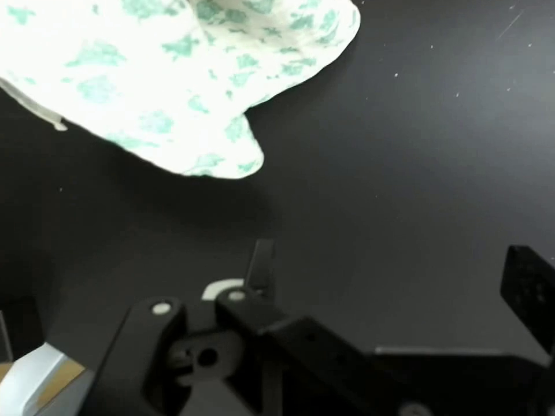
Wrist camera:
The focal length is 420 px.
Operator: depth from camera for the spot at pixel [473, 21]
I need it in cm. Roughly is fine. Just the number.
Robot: 29
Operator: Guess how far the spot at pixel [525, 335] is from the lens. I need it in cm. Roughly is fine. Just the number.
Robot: 31
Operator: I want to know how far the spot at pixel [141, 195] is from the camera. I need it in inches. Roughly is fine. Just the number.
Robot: 14
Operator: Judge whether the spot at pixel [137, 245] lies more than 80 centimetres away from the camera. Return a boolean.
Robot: False
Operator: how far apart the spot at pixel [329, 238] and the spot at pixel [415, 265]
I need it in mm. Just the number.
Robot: 70
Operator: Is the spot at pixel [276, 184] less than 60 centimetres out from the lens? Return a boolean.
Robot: True
